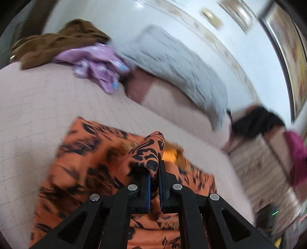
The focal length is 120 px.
Q: What depth would a depth sensor at the camera report for point [141, 191] in millimeters? Just the number.
A: 72
Q: Looking at this photo, what's the depth of the grey pillow at pixel [172, 62] in millimeters? Just the number.
A: 418
Q: Camera-to-point [133, 79] range in millimeters? Just the number.
A: 496
Q: Using depth, how far is point [141, 191] from the grey pillow at pixel [172, 62] in millimeters? Just the number.
A: 454
Q: How far is it from point [135, 45] over to point [77, 95] in millimeters? Just the number.
A: 274
Q: Depth to point [59, 72], please. Answer in millimeters. Just the number.
A: 298
Q: How far is point [77, 95] from me, looking through this camera in millimeters? Just the number.
A: 292
